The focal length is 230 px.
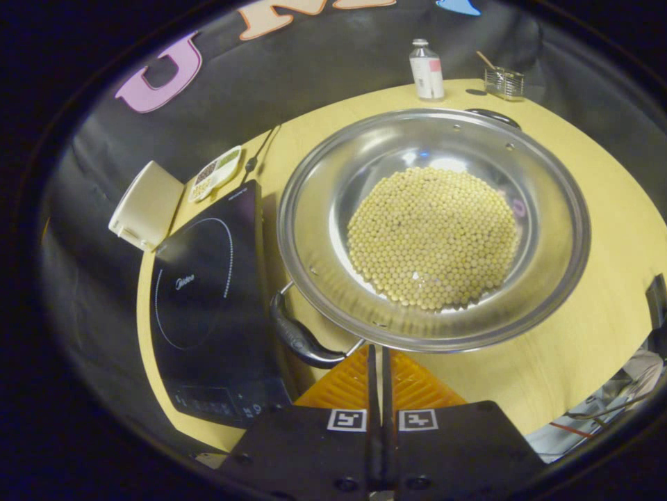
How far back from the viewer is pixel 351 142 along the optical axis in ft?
0.745

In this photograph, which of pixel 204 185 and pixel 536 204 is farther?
pixel 204 185

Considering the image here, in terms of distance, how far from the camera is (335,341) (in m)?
0.203

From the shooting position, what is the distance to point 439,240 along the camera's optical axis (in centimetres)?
19.4

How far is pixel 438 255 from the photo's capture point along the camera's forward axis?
0.618ft

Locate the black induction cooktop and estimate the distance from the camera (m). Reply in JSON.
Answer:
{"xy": [209, 299], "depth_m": 0.224}

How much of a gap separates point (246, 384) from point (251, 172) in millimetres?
414

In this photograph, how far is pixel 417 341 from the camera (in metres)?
0.123

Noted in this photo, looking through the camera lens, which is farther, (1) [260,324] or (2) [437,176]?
(2) [437,176]

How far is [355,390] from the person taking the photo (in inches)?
3.52

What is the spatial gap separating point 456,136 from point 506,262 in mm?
173

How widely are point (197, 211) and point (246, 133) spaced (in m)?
0.271

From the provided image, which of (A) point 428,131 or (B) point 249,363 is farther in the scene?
(A) point 428,131

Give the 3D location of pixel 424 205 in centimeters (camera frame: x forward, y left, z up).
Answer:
(21.5, -9.4, 5.4)

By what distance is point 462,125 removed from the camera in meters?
0.184

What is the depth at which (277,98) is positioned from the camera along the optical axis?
16.77 inches

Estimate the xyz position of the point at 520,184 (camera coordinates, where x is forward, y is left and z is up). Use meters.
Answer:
(0.163, -0.190, 0.083)
